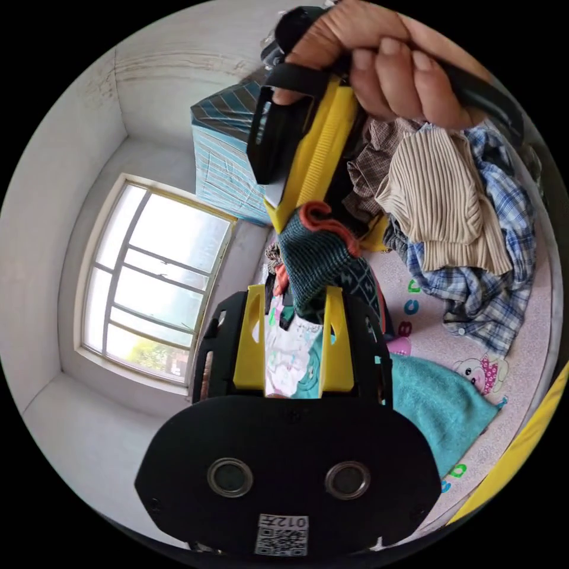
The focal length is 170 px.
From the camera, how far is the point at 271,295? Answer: approx. 1.33 meters
